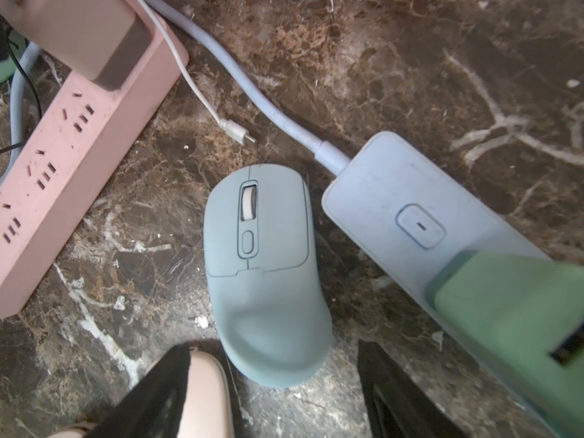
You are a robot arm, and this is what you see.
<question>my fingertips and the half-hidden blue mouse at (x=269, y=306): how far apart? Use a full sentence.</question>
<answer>The straight-line distance between the gripper tips and the half-hidden blue mouse at (x=269, y=306) is 19 millimeters.</answer>
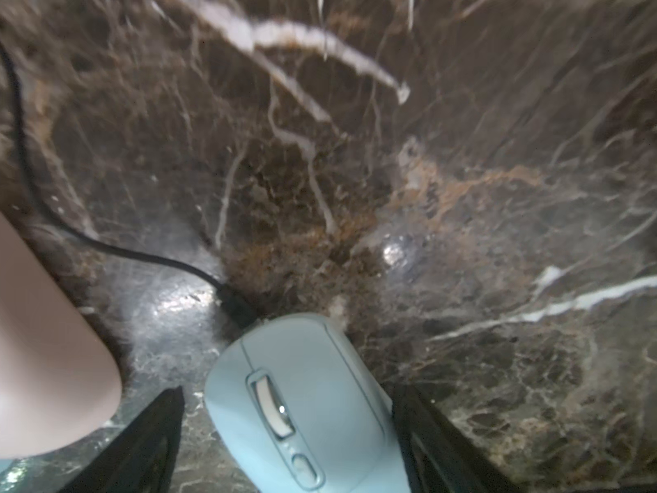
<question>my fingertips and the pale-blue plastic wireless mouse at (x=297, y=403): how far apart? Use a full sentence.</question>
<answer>The straight-line distance between the gripper tips and the pale-blue plastic wireless mouse at (x=297, y=403) is 8 millimeters.</answer>
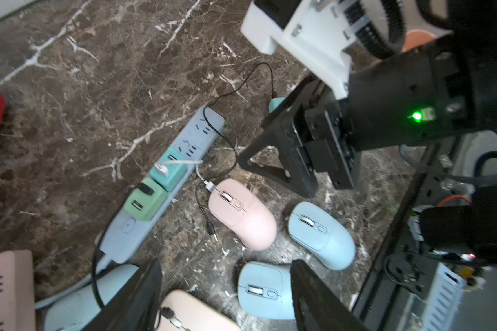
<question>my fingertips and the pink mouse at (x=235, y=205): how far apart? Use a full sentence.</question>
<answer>The straight-line distance between the gripper tips and the pink mouse at (x=235, y=205) is 164 millimeters.</answer>
